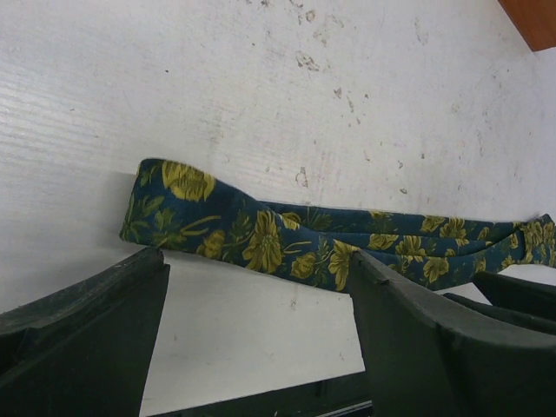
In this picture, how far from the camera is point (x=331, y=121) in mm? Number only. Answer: 278
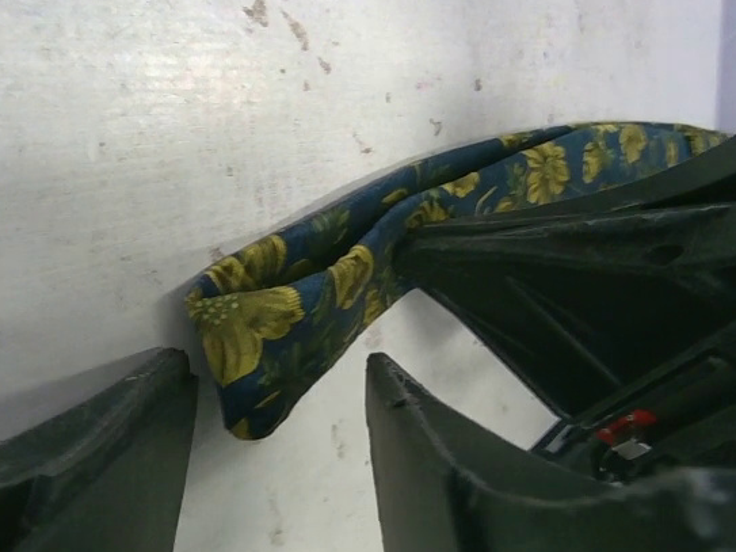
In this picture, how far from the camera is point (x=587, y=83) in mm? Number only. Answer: 356
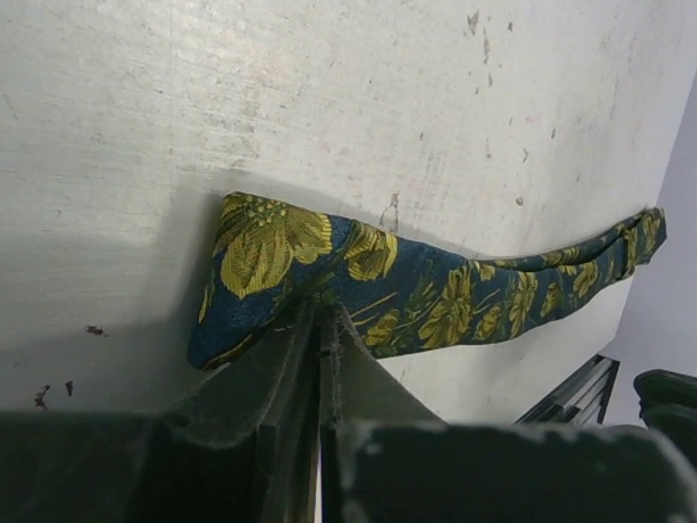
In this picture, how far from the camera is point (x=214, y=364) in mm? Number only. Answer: 133
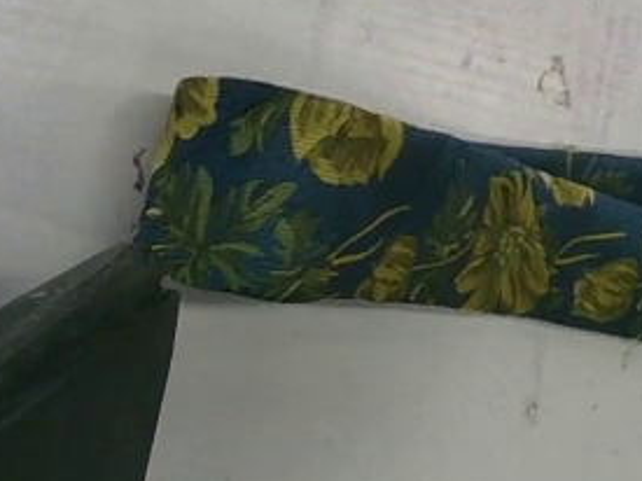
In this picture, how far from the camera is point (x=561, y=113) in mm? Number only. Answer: 267
